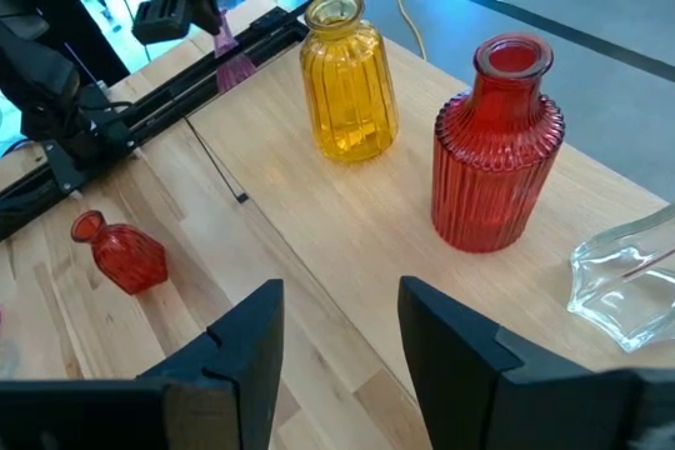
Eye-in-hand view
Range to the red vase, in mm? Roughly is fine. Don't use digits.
one hundred eighty-nine millimetres
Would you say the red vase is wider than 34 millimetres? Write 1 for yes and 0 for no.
1
